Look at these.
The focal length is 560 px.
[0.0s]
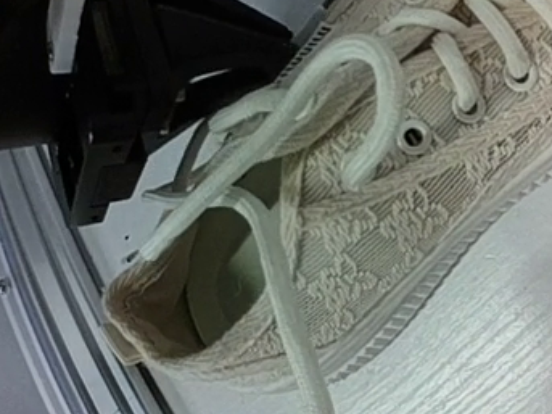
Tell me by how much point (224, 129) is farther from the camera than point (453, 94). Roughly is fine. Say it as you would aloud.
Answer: Five centimetres.
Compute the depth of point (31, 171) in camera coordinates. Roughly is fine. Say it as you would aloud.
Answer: Thirty-five centimetres.
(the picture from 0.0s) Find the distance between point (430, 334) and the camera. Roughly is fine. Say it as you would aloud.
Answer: Nineteen centimetres.
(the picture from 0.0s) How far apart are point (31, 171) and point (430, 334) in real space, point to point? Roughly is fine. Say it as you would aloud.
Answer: Twenty-eight centimetres.
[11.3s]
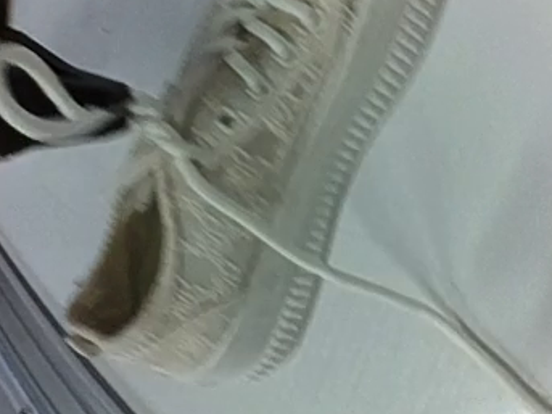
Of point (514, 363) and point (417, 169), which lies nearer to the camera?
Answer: Point (514, 363).
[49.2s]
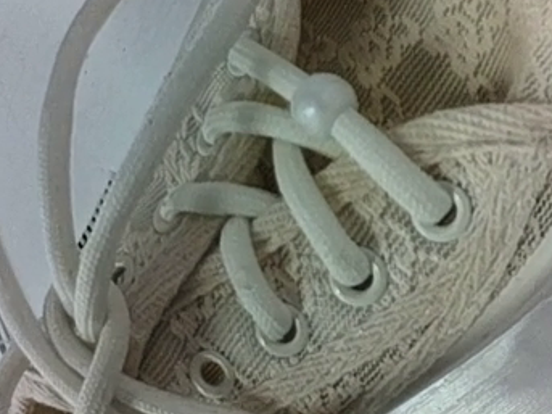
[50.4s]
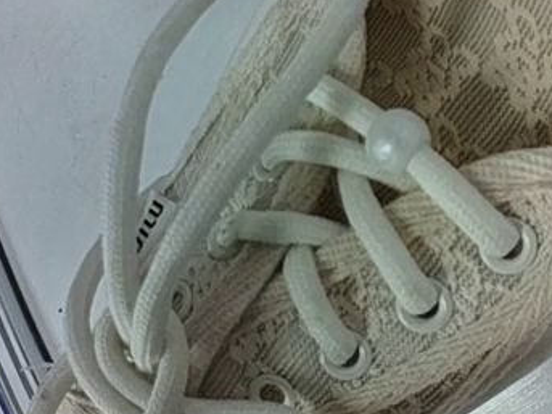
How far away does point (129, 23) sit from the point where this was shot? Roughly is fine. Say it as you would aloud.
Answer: Twenty-one centimetres.
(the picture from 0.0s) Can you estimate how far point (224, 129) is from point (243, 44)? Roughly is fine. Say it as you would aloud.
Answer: Three centimetres.
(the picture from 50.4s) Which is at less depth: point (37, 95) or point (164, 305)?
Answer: Point (164, 305).
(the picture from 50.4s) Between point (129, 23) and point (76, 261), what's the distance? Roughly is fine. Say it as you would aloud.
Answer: Eleven centimetres.
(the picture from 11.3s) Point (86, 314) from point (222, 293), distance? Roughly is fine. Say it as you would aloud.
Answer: Six centimetres.
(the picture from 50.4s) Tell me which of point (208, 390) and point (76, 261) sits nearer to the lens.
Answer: Point (208, 390).
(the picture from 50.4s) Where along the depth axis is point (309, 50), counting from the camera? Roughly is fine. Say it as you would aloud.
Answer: Eight centimetres.
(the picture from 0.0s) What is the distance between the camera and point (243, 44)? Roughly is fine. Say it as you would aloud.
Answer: Nineteen centimetres.
